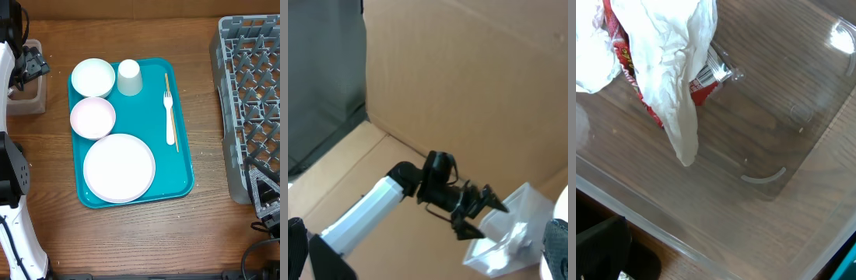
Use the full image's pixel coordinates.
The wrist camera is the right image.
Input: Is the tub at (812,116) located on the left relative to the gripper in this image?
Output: no
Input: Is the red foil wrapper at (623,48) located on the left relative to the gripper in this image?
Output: yes
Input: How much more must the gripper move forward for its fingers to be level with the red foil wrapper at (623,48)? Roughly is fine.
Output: About 12 cm along the axis.
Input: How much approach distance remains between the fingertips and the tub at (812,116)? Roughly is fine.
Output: The tub at (812,116): 13 cm.
